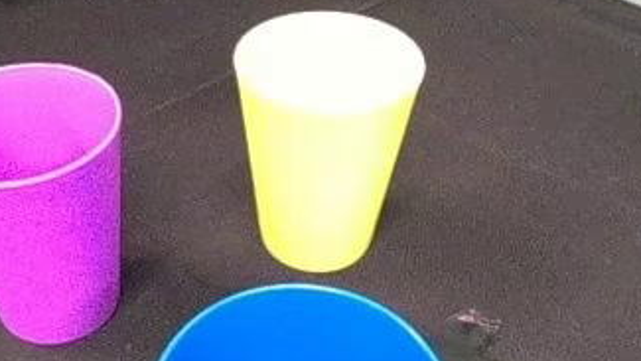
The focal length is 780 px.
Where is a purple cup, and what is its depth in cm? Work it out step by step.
Position in the image: (14, 148)
Edges: (14, 66), (14, 334)
Size in pixels = 334 - 66 = 268 px
Actual size ≈ 9.2 cm
Depth = focal length × actual size / size in pixels = 780 × 9.2 / 268 = 26.8 cm
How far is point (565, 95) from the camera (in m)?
0.39
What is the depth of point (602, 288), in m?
0.29
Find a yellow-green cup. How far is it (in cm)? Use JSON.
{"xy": [326, 79], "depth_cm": 25.6}
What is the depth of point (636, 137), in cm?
36.6
